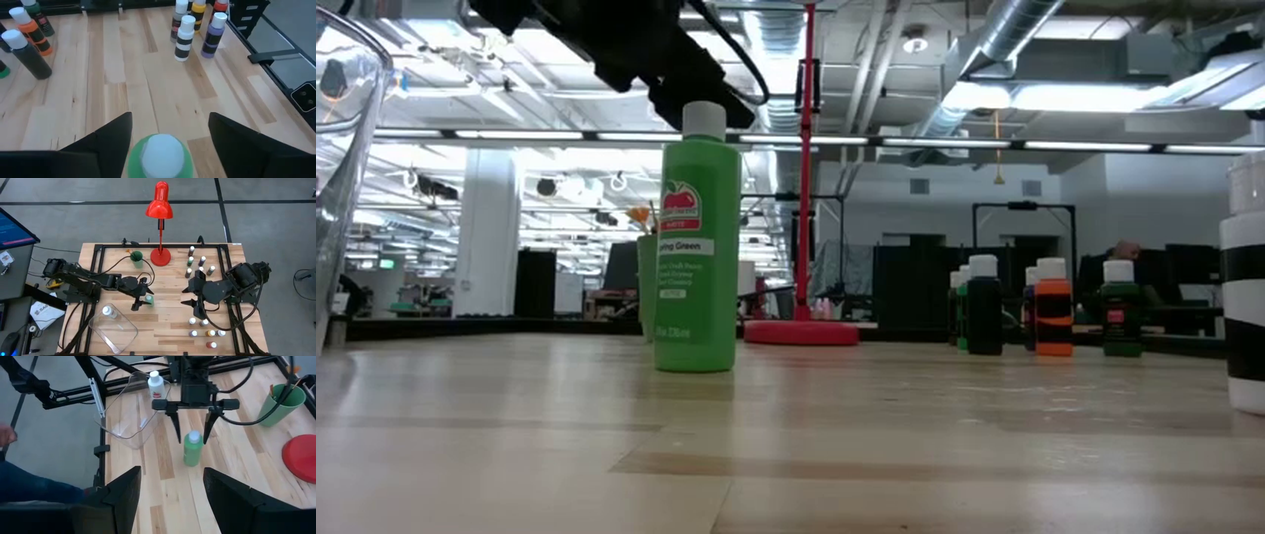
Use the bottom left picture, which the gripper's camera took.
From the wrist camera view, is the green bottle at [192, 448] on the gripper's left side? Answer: No
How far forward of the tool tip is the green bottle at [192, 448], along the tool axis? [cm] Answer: 27.6cm
